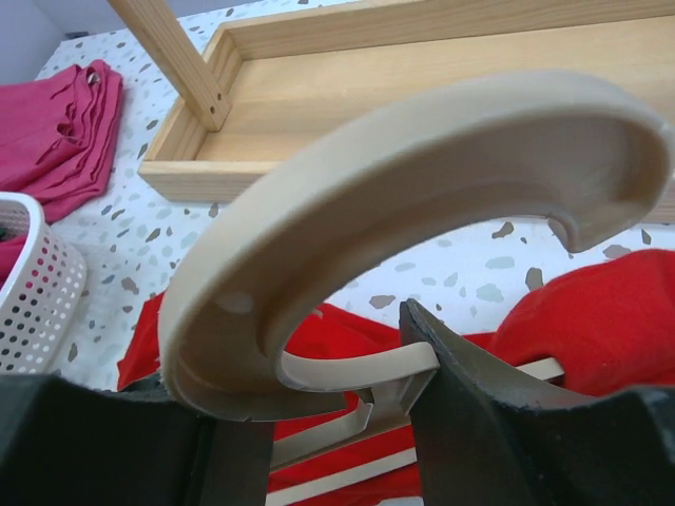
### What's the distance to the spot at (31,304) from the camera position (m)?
roughly 0.367m

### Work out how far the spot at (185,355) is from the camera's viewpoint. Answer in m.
roughly 0.065m

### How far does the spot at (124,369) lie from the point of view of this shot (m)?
roughly 0.363m

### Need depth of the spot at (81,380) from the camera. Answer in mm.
roughly 385mm

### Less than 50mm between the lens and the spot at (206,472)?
nope

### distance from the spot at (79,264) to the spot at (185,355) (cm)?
roughly 44.4cm

